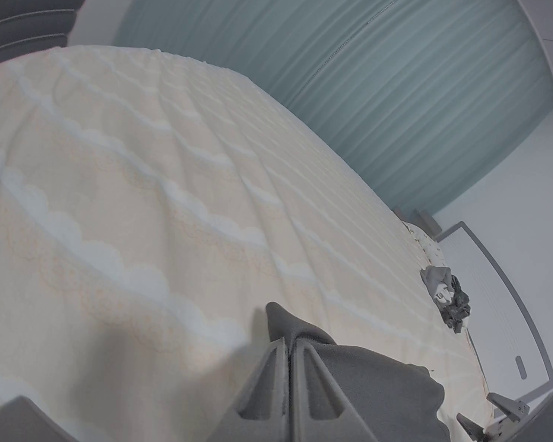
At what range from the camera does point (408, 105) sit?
3.799 feet

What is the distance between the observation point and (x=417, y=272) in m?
0.615

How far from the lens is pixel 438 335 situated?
1.165ft

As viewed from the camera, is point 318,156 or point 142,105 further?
point 318,156

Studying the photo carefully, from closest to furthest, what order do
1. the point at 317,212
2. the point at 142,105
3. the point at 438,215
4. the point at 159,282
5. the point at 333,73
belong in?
the point at 159,282, the point at 142,105, the point at 317,212, the point at 333,73, the point at 438,215

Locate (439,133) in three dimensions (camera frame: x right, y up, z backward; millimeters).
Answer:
(1296, 755, -1204)

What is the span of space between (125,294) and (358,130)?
161.3 cm

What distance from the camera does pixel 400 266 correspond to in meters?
0.474

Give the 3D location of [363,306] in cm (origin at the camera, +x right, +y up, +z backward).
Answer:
(10.6, -10.3, -20.7)

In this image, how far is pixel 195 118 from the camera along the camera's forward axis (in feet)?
0.770

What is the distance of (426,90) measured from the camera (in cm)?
105.8

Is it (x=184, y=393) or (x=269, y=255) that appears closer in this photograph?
(x=184, y=393)

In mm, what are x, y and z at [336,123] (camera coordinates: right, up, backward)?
(438, 738, -1342)

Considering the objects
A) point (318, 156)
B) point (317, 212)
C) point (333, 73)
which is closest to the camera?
point (317, 212)

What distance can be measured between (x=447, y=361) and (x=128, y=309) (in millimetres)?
624

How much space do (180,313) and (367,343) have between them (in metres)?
0.185

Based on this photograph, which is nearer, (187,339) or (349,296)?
(187,339)

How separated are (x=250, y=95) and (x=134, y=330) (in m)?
0.743

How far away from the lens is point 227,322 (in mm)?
96

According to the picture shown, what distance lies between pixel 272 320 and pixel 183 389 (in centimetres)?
6.1

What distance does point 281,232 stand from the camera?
0.618 feet

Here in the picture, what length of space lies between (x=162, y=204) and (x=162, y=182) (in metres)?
0.022

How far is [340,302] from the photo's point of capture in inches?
7.19
